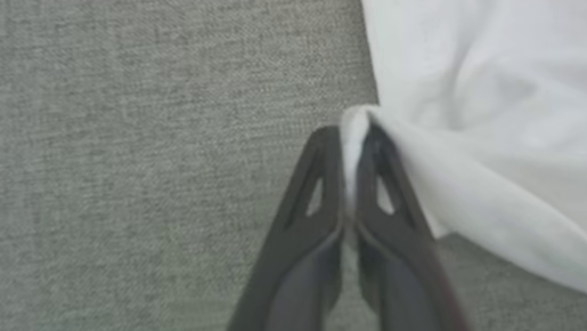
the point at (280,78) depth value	0.13 m
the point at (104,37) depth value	0.13 m
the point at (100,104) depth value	0.12 m
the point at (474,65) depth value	0.13 m
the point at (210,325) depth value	0.12 m
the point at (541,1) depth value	0.13 m
